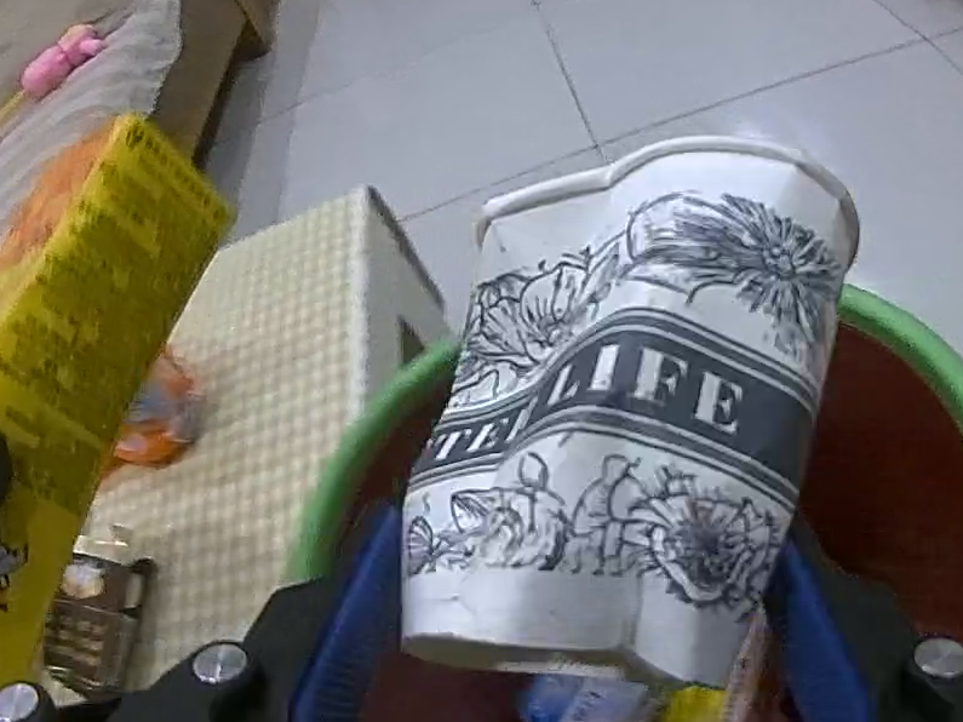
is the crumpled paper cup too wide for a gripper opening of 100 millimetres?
No.
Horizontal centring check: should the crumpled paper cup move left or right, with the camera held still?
left
